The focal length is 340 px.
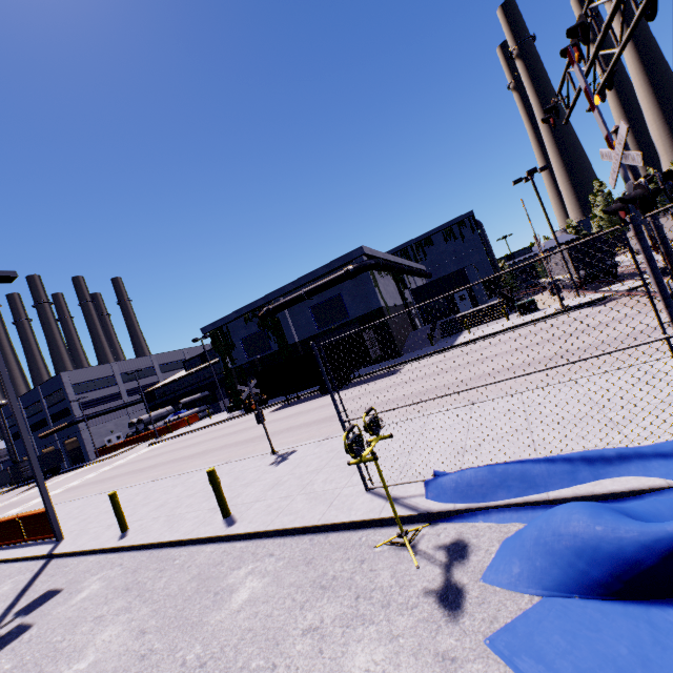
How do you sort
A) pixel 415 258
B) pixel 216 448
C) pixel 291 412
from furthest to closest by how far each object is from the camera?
pixel 415 258
pixel 291 412
pixel 216 448

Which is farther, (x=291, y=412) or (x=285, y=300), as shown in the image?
(x=285, y=300)

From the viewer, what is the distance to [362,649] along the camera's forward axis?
11.3 feet

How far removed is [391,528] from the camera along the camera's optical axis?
5328 millimetres

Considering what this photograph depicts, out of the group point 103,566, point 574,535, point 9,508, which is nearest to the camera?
point 574,535

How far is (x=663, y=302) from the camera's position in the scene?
4414mm

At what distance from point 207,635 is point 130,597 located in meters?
2.85

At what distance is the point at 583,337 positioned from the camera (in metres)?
13.6

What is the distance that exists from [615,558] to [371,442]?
2972 millimetres

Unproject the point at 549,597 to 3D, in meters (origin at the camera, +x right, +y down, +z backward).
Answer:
(2.02, 2.48, -3.20)

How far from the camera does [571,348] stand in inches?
491

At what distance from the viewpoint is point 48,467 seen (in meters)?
49.5

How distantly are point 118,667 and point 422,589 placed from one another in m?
4.26

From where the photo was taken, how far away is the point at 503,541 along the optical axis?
4031mm

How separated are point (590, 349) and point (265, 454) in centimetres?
1209

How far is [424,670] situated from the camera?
3016 millimetres

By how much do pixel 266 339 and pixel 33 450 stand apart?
86.0 ft

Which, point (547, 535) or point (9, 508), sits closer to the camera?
point (547, 535)

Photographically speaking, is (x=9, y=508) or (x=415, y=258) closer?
(x=9, y=508)

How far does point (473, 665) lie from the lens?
291 cm

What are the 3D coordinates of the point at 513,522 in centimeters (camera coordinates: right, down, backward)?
(232, 243, -441)

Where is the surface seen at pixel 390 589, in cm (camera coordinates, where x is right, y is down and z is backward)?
(66, 308, -409)

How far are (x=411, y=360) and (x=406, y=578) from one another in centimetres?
2234
